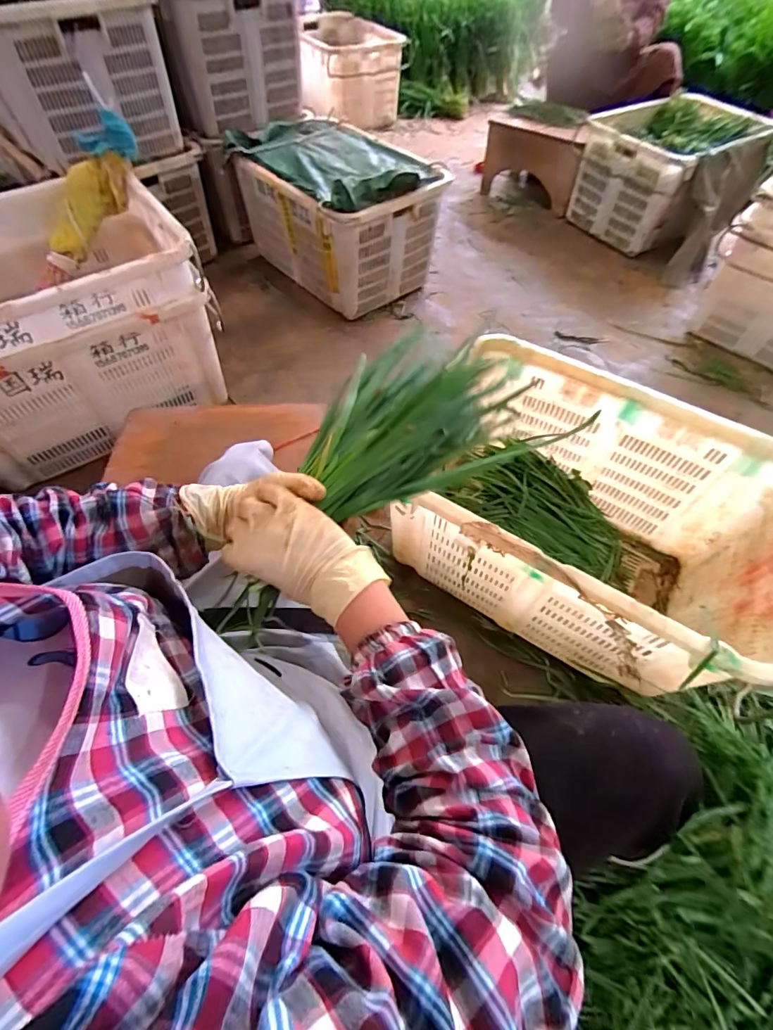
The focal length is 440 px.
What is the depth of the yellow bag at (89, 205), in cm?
105.0
